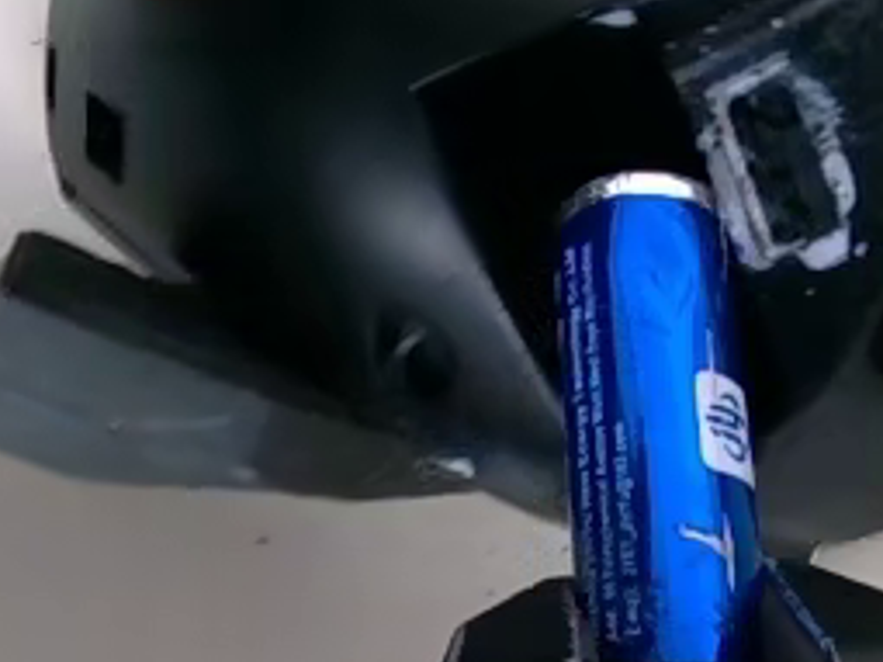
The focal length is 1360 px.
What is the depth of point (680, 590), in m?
0.09
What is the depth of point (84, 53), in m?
0.13
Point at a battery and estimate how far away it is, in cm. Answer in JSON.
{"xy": [652, 490], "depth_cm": 9.6}
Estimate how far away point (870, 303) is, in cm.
10.3
